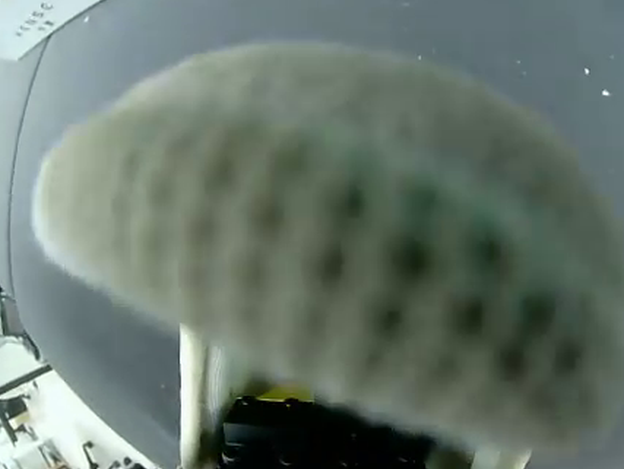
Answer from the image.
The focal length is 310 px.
<question>Work out which of the surface at (x=84, y=352) and the surface at (x=107, y=60) is closer to the camera.</question>
<answer>the surface at (x=107, y=60)</answer>
<question>Out of the surface at (x=367, y=32) and the surface at (x=230, y=53), which one is the farther away?</question>
<answer>the surface at (x=230, y=53)</answer>
<question>Camera-to-surface at (x=487, y=82) range? No need to be exact. Write numbers in words.</question>
<answer>one hundred five millimetres</answer>
<question>Checking: how far is the surface at (x=436, y=54) from my camera right now? No need to be exact. Write numbers in words.</question>
<answer>one hundred ten millimetres</answer>
<question>How far back from the lens is the surface at (x=347, y=5)? No need to be exact. Write numbers in words.</question>
<answer>one hundred nineteen millimetres</answer>
<question>Estimate, in the real 3D scene, the distance from the surface at (x=436, y=54) to the surface at (x=107, y=60). No need to be exact. Write numbers in words.</question>
<answer>two hundred twenty-eight millimetres</answer>
<question>Please compute the straight-line distance between the surface at (x=230, y=53) and the surface at (x=367, y=32). No need to be exact. Write numbers in words.</question>
<answer>seventy-one millimetres</answer>
